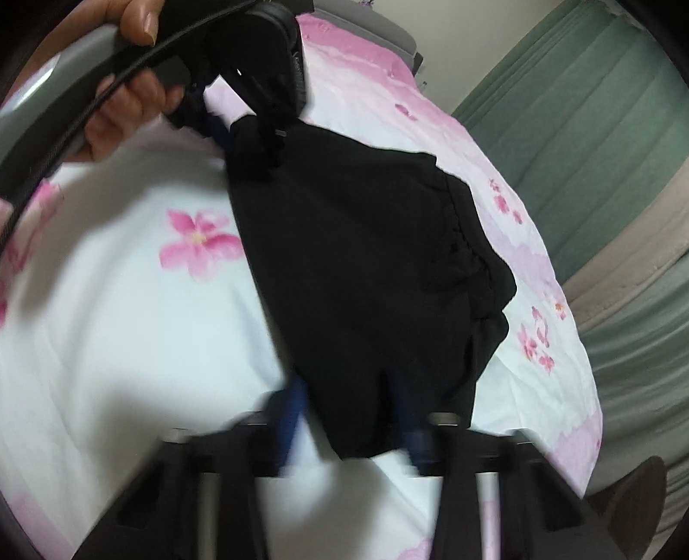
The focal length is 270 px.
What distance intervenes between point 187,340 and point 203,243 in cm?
5.7

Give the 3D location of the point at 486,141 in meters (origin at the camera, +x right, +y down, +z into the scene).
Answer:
(0.950, -0.952, 1.458)

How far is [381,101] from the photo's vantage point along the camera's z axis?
0.46 m

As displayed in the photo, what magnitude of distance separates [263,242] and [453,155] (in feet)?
1.66

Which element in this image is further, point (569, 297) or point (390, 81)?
point (569, 297)

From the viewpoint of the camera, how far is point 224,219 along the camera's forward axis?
15.1 cm

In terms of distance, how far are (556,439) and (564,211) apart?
4.358 feet

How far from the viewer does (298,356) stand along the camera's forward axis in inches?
4.80

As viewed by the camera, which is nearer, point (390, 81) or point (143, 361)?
point (143, 361)

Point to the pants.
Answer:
(366, 267)

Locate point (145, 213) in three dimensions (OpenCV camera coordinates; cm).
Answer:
(-11.6, -4.1, 12.2)

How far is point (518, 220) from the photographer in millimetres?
514

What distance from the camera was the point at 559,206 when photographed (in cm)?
106.2

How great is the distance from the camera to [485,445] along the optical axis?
0.198 feet

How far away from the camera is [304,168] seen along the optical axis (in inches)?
7.80

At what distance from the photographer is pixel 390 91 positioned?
582 mm

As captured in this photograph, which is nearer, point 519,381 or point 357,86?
point 519,381

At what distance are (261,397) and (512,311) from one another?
1.101 ft

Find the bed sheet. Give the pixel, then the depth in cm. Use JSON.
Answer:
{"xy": [129, 324], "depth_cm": 9.3}
